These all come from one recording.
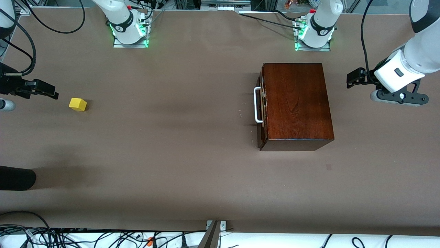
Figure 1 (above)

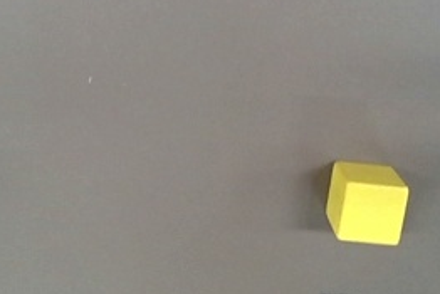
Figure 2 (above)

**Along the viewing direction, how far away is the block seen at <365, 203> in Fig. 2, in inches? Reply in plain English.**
Roughly 20 inches.

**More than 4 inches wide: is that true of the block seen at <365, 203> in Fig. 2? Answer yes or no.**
no

